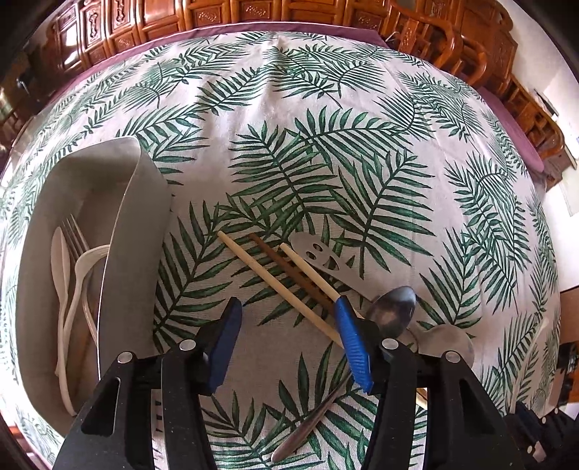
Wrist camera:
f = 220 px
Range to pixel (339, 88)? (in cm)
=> 20.5
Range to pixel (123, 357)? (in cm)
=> 6.1
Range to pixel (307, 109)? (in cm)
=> 18.7
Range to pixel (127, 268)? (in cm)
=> 9.5
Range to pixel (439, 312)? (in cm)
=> 13.2
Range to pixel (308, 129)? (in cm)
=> 17.7
